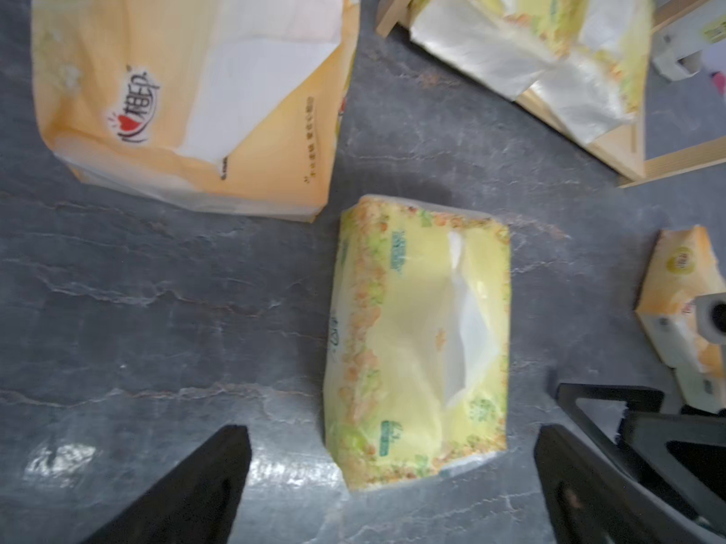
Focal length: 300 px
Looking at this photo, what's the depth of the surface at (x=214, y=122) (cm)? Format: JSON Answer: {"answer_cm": 12.6}
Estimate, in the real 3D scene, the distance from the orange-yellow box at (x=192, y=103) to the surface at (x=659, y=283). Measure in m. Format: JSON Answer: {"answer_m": 0.435}
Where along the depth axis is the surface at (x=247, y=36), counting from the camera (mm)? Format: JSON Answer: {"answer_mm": 128}
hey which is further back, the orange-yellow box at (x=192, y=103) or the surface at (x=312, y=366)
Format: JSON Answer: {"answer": "surface at (x=312, y=366)"}
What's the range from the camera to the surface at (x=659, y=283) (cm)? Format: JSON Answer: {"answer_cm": 30.7}
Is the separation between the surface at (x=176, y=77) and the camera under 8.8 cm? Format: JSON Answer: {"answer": false}
